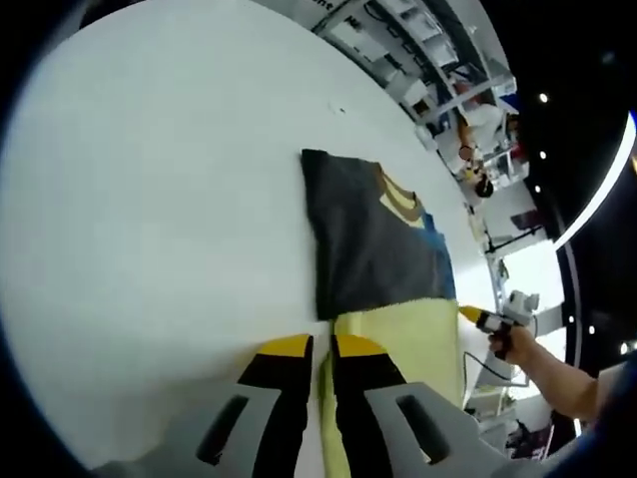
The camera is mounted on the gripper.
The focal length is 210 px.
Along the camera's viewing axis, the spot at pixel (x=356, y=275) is 16.5 cm out.
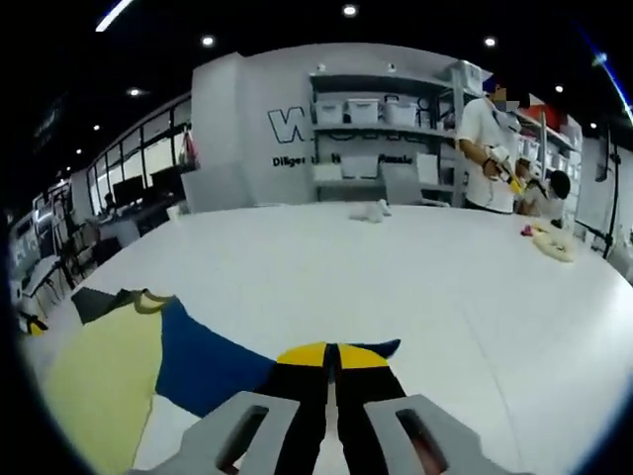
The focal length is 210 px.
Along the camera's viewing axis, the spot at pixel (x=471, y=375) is 18.6 cm out.
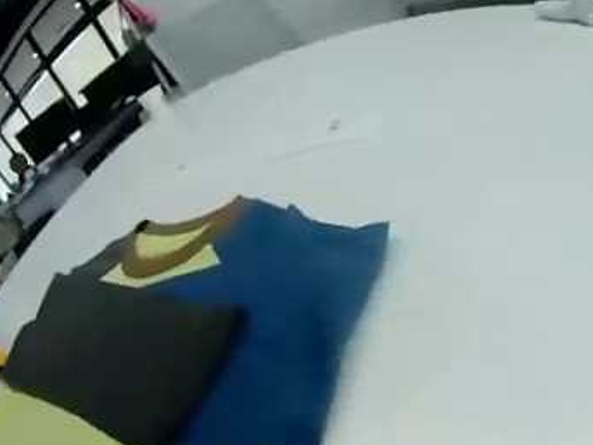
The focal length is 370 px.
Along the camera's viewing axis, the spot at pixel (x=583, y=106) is 21.5 cm out.
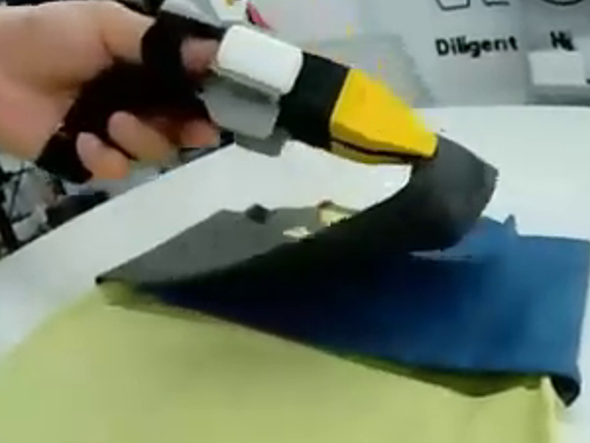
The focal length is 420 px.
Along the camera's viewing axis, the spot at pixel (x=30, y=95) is 16.0 cm out.
